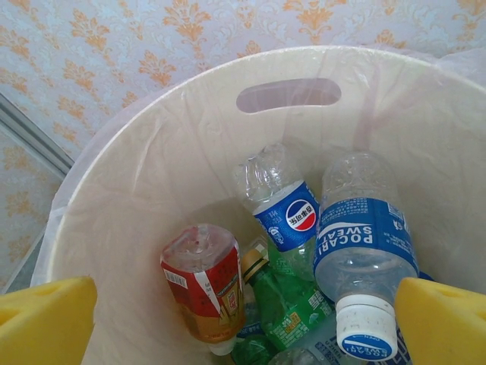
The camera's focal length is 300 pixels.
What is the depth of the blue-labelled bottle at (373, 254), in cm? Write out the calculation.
Real size ~ 6.2 cm
Endpoints: (313, 270), (412, 245)
Apparent size = sqrt((412 - 313)**2 + (270 - 245)**2) = 102 px
Depth = focal length * real size / apparent size = 300 * 6.2 / 102 = 18.2 cm
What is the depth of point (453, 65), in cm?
17.3
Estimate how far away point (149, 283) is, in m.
0.239
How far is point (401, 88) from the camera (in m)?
0.206
